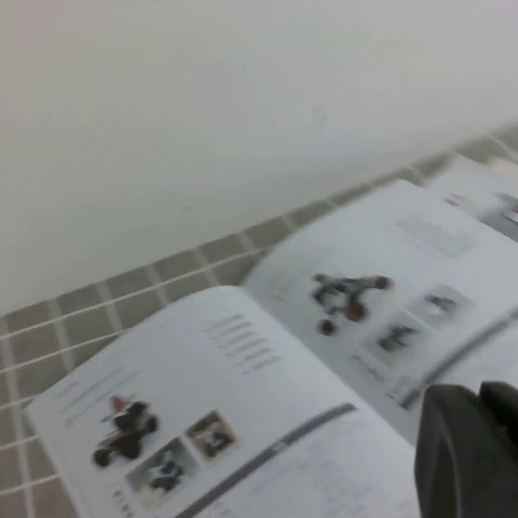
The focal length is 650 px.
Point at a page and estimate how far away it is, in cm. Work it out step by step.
Position in the image: (206, 414)
Edges: (33, 402), (363, 402)
Size in the image = 363 - 33 = 330 px
Real size ≈ 26.2 cm
Distance from the camera = focal length * real size / size in the image = 650 * 26.2 / 330 = 51.6 cm
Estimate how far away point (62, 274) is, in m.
0.605
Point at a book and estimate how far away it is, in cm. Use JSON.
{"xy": [263, 398], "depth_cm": 48.7}
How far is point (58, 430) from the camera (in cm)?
51.2
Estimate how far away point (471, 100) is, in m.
0.663
